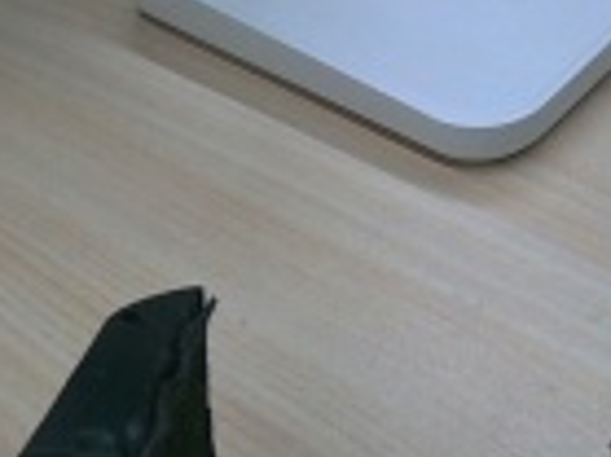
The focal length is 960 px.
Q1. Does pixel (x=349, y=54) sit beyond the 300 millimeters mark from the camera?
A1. Nope

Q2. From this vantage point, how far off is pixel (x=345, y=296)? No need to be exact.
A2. ~18 centimeters

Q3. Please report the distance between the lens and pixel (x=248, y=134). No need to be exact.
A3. ~21 centimeters

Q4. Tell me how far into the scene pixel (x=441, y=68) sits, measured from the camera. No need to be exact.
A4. ~20 centimeters

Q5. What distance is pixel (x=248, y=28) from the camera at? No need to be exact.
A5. ~22 centimeters

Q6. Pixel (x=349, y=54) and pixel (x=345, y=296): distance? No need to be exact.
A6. ~5 centimeters

